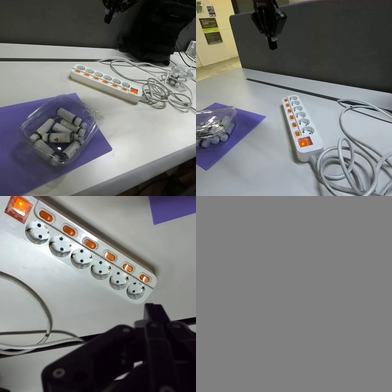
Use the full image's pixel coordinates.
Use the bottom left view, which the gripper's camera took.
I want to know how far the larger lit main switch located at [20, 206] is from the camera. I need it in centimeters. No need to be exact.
Approximately 33 cm

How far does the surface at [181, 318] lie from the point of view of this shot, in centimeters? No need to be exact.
Approximately 49 cm

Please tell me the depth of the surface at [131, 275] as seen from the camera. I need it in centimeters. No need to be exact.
Approximately 39 cm

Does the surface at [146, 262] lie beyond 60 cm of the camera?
No

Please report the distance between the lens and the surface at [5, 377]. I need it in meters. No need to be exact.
Approximately 0.55 m

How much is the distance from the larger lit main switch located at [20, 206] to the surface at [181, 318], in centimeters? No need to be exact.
Approximately 42 cm

